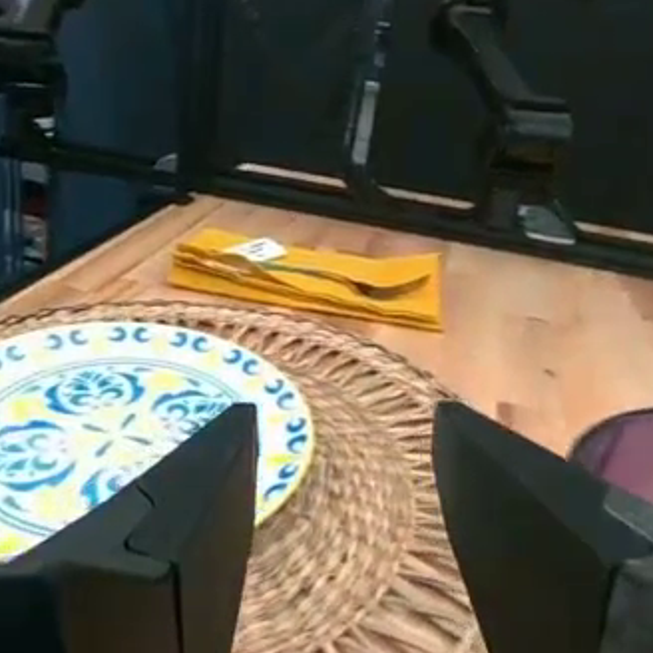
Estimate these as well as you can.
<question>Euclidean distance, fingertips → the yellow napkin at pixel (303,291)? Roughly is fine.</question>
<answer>Estimated at 42 centimetres.</answer>
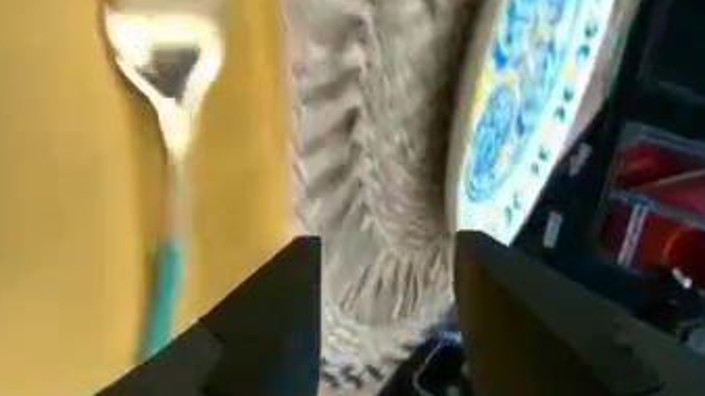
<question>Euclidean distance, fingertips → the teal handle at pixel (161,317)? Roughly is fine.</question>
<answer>Estimated at 7 centimetres.</answer>
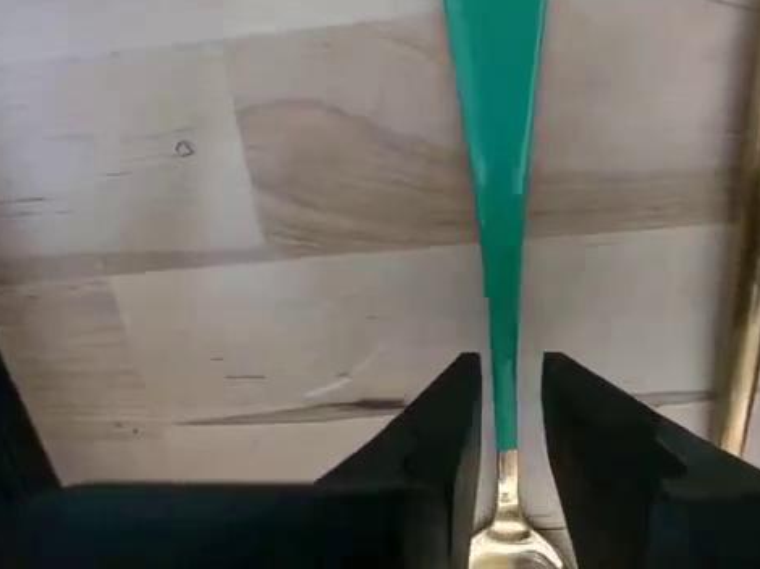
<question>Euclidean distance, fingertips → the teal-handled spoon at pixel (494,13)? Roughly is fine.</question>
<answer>Estimated at 7 centimetres.</answer>
